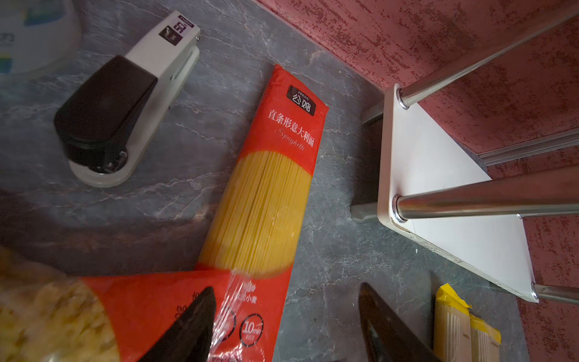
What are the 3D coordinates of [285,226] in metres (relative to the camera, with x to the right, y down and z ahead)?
(-0.002, 0.042, 0.195)

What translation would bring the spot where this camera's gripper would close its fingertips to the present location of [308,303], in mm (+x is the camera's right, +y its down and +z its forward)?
(24, 74, 127)

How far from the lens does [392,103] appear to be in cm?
28.1

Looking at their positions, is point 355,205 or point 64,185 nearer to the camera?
point 64,185

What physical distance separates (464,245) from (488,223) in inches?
4.99

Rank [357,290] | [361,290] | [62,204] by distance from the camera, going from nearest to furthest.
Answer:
[361,290]
[62,204]
[357,290]

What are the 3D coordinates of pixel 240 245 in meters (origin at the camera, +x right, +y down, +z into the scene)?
(-0.039, 0.051, 0.169)

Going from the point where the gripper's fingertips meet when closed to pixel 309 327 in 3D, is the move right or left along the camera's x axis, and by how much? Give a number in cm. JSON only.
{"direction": "right", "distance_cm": 2.4}

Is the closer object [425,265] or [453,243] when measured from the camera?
[453,243]

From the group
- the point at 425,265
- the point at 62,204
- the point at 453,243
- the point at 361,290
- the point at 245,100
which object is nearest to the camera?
the point at 361,290

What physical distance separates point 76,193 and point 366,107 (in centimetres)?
38.5

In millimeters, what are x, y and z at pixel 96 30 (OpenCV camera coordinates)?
(-163, -119, 173)

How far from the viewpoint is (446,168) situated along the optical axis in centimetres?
32.4

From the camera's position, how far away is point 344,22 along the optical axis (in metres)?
0.32

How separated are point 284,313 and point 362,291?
5.70 inches

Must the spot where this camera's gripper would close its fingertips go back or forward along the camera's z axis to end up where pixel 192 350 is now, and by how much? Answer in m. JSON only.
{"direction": "back", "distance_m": 0.020}

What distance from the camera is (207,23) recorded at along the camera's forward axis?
23.2 centimetres

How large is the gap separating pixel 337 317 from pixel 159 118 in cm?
26.8

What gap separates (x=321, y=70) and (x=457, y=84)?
312 millimetres

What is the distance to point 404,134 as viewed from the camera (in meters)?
0.28

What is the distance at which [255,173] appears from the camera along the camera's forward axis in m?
0.19

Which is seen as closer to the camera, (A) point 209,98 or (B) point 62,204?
(B) point 62,204

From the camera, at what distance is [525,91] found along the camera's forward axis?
42.0 centimetres

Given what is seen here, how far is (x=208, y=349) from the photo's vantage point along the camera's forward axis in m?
0.08

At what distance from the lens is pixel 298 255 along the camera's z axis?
228 mm

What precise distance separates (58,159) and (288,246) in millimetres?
186

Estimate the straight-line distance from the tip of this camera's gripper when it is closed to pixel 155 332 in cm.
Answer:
7.7
